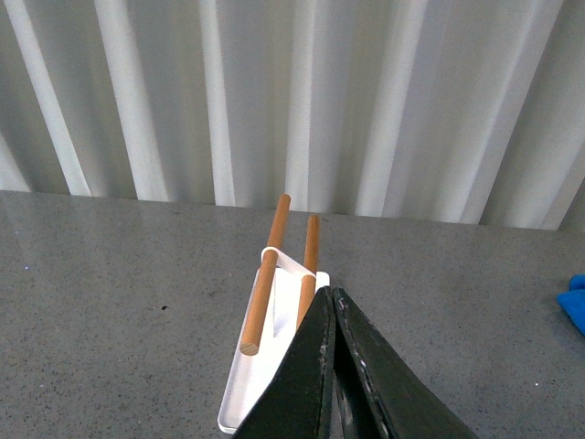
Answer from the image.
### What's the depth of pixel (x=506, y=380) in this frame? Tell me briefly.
Pixel (x=506, y=380) is at a depth of 410 millimeters.

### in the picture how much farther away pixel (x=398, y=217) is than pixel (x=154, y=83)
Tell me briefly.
The camera's distance to pixel (x=398, y=217) is greater than its distance to pixel (x=154, y=83) by 120 millimeters.

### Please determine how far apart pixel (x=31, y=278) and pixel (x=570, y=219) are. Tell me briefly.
Taking depth into account, pixel (x=31, y=278) and pixel (x=570, y=219) are 940 millimeters apart.

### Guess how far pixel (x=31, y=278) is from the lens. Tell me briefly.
The range from the camera to pixel (x=31, y=278) is 518 millimeters.

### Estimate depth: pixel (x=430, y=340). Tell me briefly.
From where the picture was taken, pixel (x=430, y=340) is about 454 millimeters away.

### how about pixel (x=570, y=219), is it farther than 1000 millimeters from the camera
No.

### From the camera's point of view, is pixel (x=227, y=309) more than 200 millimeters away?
Yes.

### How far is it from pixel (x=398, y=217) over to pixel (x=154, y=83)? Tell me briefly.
Between pixel (x=398, y=217) and pixel (x=154, y=83), the distance is 508 millimeters.

